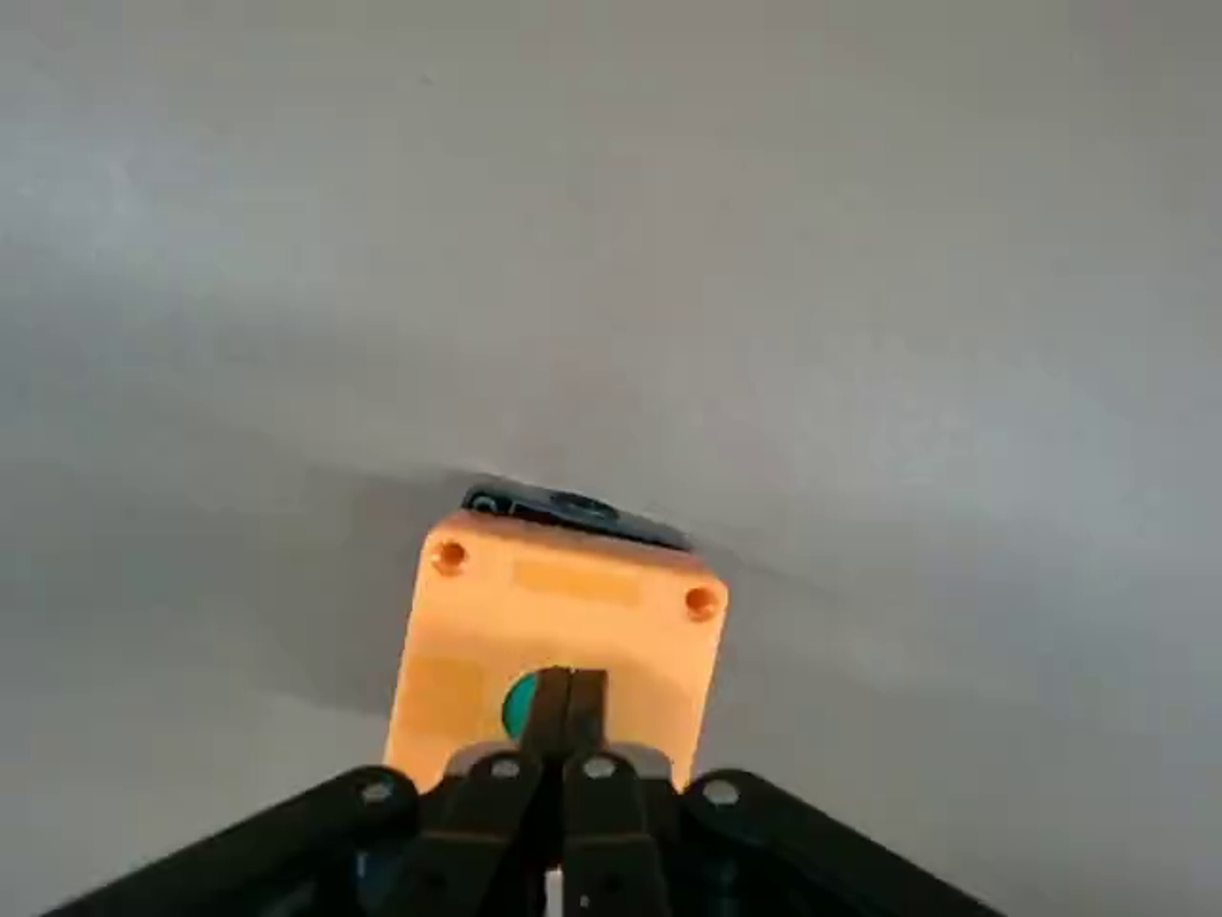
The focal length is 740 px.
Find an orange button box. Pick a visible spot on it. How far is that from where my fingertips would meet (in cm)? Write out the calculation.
Where the fingertips would meet: at (575, 709), depth ≈ 15.6 cm
Orange button box: at (556, 640), depth ≈ 16.9 cm
Forward = object depth - fingertip depth = 16.9 - 15.6 = 1.3 cm
Right of the fingertips ≈ -0.5 cm
Down from the fingertips ≈ -1.2 cm
Total distance = √(forward² + right² + down²) = √(1.3² + (-0.5)² + (-1.2)²) = 1.8 cm
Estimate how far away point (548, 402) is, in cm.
23.8
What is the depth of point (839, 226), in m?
0.240
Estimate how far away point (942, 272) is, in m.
0.243
